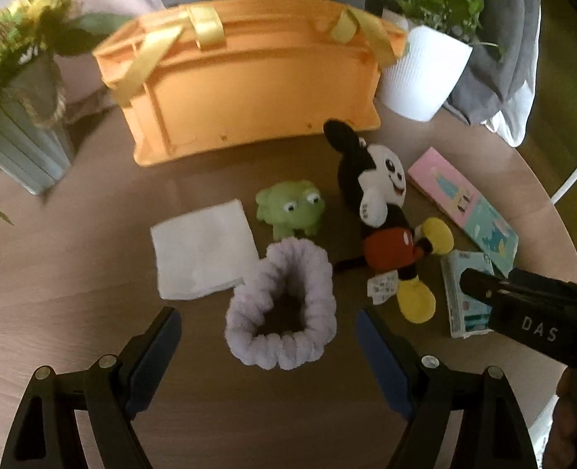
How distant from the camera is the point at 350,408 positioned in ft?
0.466

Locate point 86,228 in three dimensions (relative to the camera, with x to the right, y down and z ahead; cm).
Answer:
(-19.8, -0.7, 19.4)

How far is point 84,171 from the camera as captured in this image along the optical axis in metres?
0.233

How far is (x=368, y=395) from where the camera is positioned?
14.7 centimetres

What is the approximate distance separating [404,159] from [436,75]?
0.453 ft

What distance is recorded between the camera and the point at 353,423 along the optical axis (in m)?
0.136

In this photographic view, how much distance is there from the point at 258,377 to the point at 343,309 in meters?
0.078

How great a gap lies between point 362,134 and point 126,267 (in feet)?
0.956

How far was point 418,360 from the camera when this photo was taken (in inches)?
2.82

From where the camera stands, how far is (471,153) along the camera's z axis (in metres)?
0.309

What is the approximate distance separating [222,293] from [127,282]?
0.268 feet

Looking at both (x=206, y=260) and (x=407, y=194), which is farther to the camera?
(x=407, y=194)

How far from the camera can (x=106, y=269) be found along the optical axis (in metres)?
0.177

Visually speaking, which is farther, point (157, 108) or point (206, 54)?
point (157, 108)

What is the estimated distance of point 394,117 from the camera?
32.3 cm

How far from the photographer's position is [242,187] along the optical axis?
22.8 cm

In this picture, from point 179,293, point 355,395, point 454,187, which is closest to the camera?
point 355,395

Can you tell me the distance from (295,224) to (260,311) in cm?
7.1

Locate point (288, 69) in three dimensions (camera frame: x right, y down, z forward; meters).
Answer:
(0.003, -0.150, 0.198)

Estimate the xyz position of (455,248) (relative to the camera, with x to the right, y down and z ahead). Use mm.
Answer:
(167, 13, 215)

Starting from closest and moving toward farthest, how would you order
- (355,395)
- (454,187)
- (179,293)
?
(355,395)
(179,293)
(454,187)

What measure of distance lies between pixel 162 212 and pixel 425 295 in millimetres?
224

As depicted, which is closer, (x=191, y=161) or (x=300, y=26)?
(x=300, y=26)
